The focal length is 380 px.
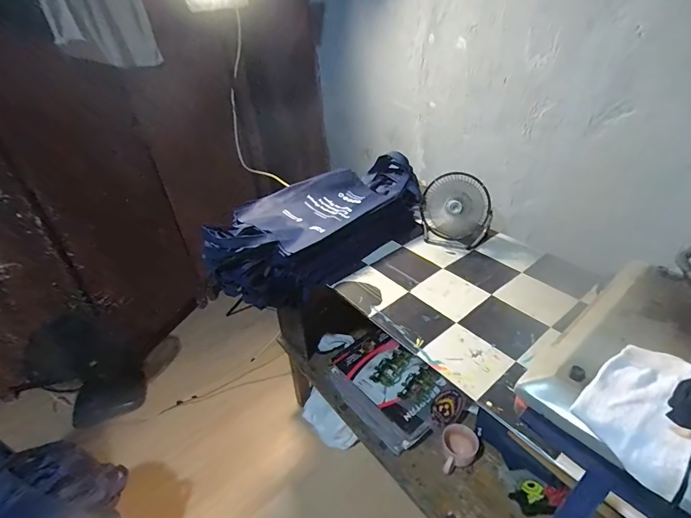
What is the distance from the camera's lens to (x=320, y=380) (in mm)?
1216

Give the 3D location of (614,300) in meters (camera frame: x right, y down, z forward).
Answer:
(0.407, 0.063, 0.575)

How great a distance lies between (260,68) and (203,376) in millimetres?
1297

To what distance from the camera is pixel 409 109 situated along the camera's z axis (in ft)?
4.35

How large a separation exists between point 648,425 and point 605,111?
2.491 feet

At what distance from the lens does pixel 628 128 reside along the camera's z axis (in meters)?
0.85

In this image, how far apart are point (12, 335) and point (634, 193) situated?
211.1cm

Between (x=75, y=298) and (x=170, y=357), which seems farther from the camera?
(x=170, y=357)

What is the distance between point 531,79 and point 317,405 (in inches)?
50.69

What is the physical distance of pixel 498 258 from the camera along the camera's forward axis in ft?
3.31

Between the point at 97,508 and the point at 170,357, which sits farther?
the point at 170,357

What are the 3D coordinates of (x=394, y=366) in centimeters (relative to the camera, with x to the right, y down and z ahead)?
(15.3, 33.5, 118.8)

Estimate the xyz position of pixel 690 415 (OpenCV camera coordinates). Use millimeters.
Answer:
(305, 138, 335)

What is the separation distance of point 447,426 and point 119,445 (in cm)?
124.9

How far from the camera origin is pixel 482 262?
995mm

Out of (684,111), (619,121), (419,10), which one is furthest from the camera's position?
(419,10)

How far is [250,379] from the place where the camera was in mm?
1701

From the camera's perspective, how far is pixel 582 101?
0.90 meters

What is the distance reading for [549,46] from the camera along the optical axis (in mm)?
913

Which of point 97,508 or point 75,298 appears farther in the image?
point 75,298

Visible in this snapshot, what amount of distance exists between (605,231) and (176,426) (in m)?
1.66

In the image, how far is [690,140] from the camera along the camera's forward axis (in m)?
0.78

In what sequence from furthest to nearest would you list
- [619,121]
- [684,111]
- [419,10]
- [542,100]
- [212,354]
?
1. [212,354]
2. [419,10]
3. [542,100]
4. [619,121]
5. [684,111]
